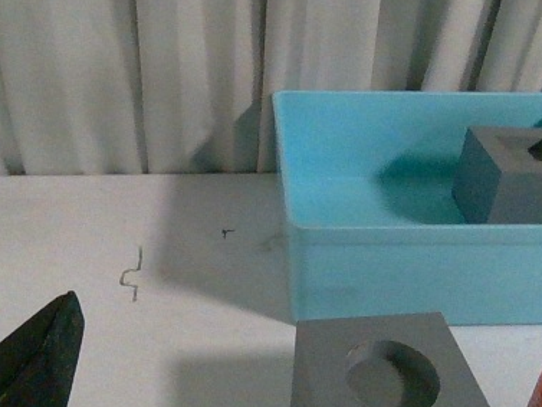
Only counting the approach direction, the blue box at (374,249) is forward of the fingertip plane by 23.9 centimetres.
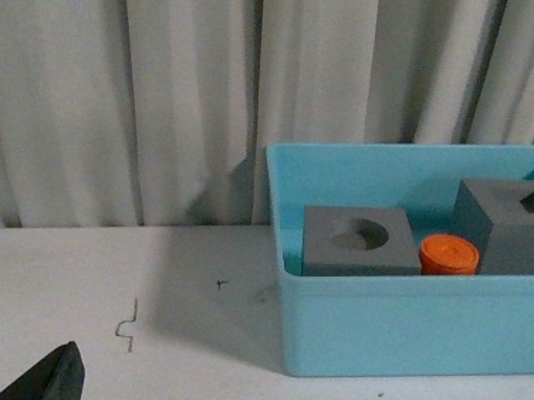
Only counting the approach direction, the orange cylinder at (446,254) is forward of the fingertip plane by 30.6 centimetres.
